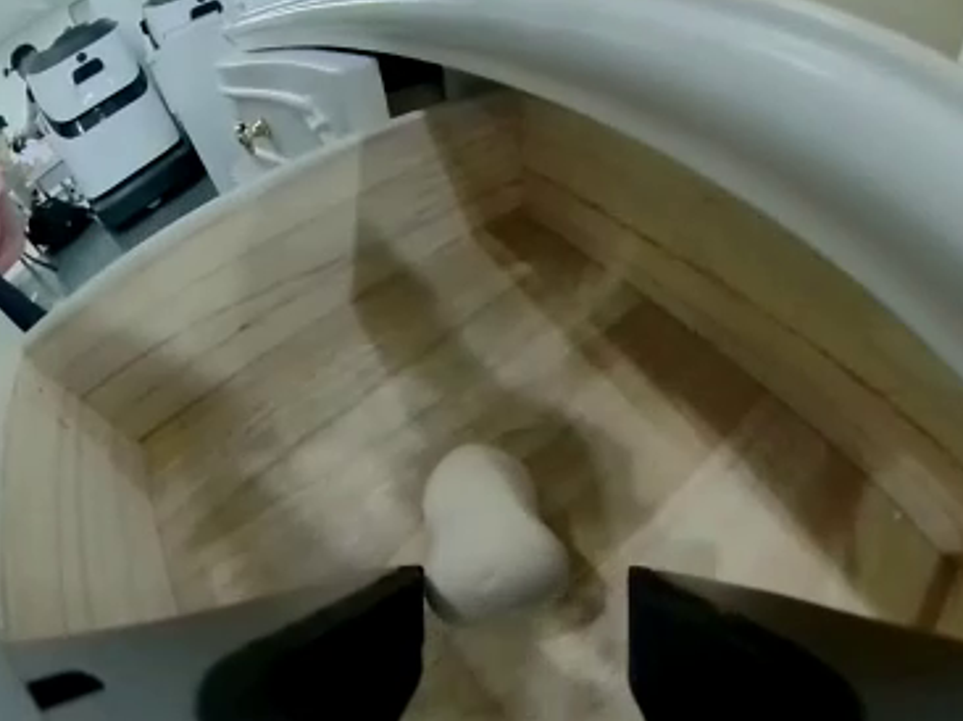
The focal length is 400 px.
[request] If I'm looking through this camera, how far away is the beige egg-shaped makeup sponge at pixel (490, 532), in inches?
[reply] Approximately 4.0 in.
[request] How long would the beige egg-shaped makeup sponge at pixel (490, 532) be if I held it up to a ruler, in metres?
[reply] Approximately 0.048 m.
